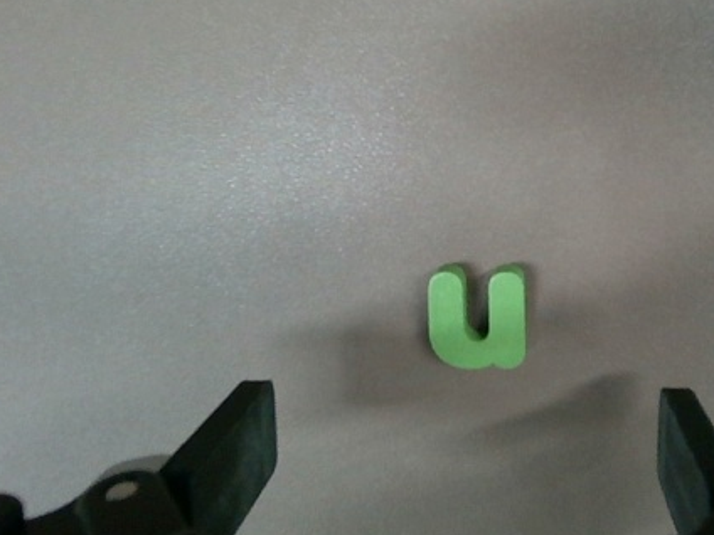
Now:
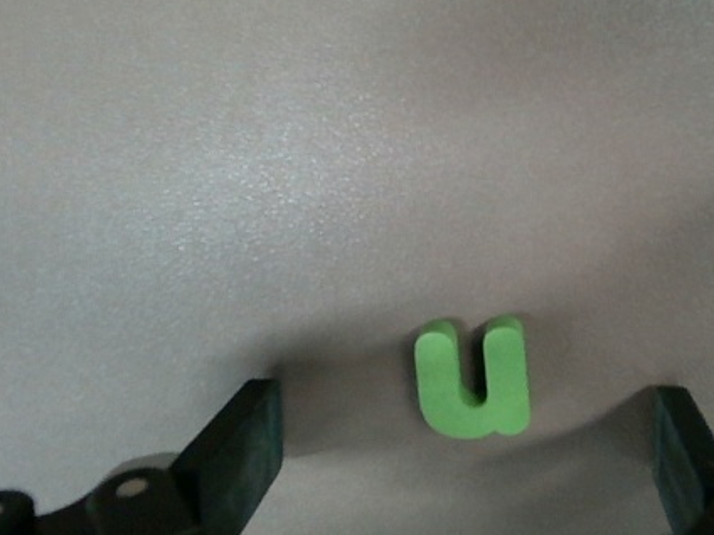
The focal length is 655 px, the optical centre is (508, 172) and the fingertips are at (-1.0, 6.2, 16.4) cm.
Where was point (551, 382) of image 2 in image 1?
[548, 329]
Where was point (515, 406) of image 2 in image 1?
[513, 344]
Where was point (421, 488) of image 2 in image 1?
[424, 415]
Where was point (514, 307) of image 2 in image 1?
[520, 258]
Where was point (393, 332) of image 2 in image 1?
[407, 274]
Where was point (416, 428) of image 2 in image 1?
[423, 356]
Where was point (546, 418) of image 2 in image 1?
[540, 359]
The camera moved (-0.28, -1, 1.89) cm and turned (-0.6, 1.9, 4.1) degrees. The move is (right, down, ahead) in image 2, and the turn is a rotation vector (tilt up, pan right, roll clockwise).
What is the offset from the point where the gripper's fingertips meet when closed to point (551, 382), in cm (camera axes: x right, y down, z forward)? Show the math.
Same point in image 1: (548, 329)
Lens distortion: small
Without the rotation = (548, 329) rotated by (0.6, -1.9, -4.1) degrees = (537, 319)
Shift in y = 319 − 382 = -63 px
Pixels from centre = 319 − 172 = 147 px
Depth = (focal length × move down − pixels from centre × move ahead) ÷ shift = (655 × (-1) − 147 × 1.89) ÷ (-63) = (-655 − 277.83) ÷ (-63) = -932.83 ÷ (-63) = 14.8 cm
Right of the camera = (x − centre x) × depth ÷ focal length = (551 − 508) × 14.8 ÷ 655 = 1.0 cm
Down from the camera = (y − centre y) × depth ÷ focal length = (382 − 172) × 14.8 ÷ 655 = 4.7 cm
From the fingertips = (right, down, depth) − fingertips = (1.0, 4.7, 14.8) − (-1.0, 6.2, 16.4) = (2.0, -1.5, -1.6) cm
Would the fingertips close on that exact spot? maybe
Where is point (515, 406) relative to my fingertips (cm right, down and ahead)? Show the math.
Same point in image 1: (513, 344)
Lens distortion: small
Without the rotation = (513, 344) rotated by (0.6, -1.9, -4.1) degrees = (503, 337)
Shift in y = 337 − 406 = -69 px
Pixels from centre = 337 − 172 = 165 px
Depth = (focal length × move down − pixels from centre × move ahead) ÷ shift = (655 × (-1) − 165 × 1.89) ÷ (-69) = (-655 − 311.85) ÷ (-69) = -966.85 ÷ (-69) = 14.0 cm
Right of the camera = (x − centre x) × depth ÷ focal length = (515 − 508) × 14.0 ÷ 655 = 0.1 cm
Down from the camera = (y − centre y) × depth ÷ focal length = (406 − 172) × 14.0 ÷ 655 = 5.0 cm
From the fingertips = (right, down, depth) − fingertips = (0.1, 5.0, 14.0) − (-1.0, 6.2, 16.4) = (1.1, -1.2, -2.4) cm
Would the fingertips close on that exact spot? maybe
